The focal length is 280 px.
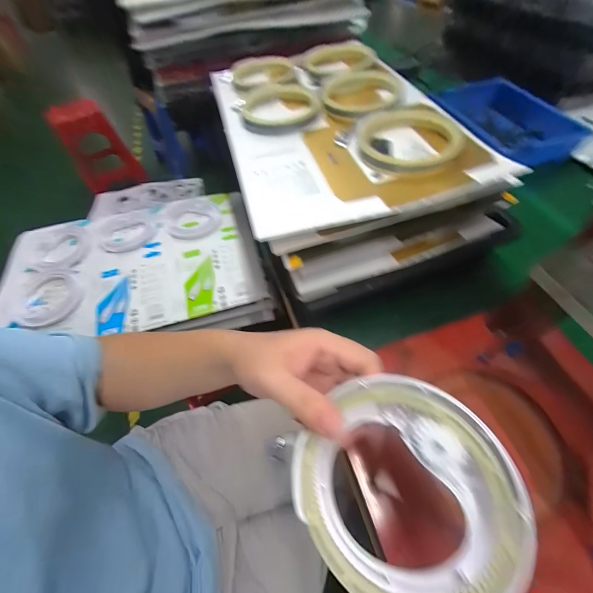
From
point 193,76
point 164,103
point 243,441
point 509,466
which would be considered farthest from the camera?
point 164,103

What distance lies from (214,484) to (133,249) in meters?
0.517

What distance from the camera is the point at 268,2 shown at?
0.593m

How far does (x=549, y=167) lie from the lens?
632mm

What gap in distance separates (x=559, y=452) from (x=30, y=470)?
46.1 centimetres

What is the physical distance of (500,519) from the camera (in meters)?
0.153

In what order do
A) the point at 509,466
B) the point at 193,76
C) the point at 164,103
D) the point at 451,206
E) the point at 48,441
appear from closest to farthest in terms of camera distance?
the point at 509,466 → the point at 48,441 → the point at 451,206 → the point at 193,76 → the point at 164,103

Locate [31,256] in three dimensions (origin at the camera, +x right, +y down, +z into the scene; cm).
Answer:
(-60.2, -9.2, 64.7)

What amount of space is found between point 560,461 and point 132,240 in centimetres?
79.0

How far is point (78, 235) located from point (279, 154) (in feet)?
1.886

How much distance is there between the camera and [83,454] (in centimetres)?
29.0

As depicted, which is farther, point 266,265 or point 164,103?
point 164,103

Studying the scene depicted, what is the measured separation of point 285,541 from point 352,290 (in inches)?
15.08

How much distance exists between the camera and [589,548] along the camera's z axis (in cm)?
21.7

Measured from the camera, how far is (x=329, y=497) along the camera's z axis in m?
0.200

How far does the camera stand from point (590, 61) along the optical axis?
692 mm

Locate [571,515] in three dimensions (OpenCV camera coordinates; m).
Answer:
(0.224, 0.178, 0.232)

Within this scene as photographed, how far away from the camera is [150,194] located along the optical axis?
1476 millimetres

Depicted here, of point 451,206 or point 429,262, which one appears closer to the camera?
point 451,206

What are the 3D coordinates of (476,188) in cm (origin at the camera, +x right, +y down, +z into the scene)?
(19.6, -11.8, 31.0)

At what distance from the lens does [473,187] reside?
1.014ft

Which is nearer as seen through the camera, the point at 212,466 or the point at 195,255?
the point at 212,466

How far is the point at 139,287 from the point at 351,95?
0.548m
